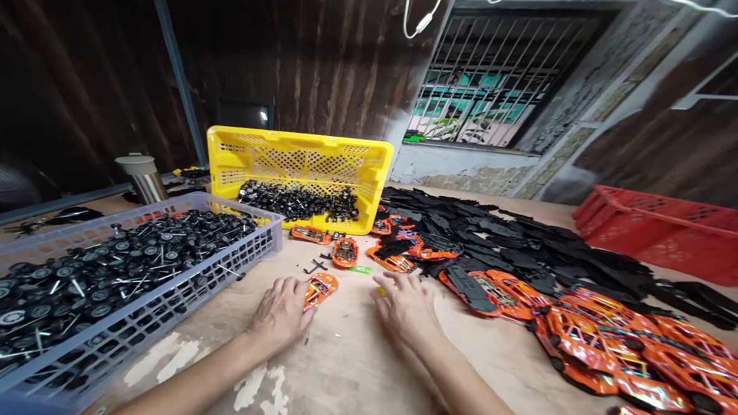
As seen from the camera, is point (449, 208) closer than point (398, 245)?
No

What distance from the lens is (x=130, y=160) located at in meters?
0.486

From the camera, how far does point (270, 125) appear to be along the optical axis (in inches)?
147.66

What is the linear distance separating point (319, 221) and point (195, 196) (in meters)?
0.438

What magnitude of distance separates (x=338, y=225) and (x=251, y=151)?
0.551m

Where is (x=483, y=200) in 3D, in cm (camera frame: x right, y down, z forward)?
(85.7, -7.0, 173.1)

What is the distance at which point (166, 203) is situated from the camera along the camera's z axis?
1.520ft

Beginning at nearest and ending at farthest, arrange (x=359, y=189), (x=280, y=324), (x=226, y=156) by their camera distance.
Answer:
1. (x=280, y=324)
2. (x=226, y=156)
3. (x=359, y=189)

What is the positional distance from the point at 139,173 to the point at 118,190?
71.7cm

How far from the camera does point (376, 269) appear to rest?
0.540 metres

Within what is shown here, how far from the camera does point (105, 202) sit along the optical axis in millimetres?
730

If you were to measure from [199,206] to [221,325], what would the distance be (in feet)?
1.602

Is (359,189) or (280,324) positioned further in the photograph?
(359,189)

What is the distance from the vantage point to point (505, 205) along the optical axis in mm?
1778

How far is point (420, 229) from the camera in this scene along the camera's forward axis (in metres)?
0.807

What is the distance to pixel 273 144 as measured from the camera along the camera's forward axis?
697mm

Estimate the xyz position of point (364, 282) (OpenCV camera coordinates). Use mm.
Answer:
(-14, 241, 473)

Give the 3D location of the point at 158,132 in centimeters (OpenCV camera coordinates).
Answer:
(-397.8, -192.9, 287.0)

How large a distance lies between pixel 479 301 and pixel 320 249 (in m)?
0.415

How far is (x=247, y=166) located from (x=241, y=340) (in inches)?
30.36

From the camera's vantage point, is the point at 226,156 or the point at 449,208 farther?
the point at 449,208

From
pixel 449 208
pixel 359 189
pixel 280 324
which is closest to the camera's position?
pixel 280 324

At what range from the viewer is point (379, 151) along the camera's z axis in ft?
2.116
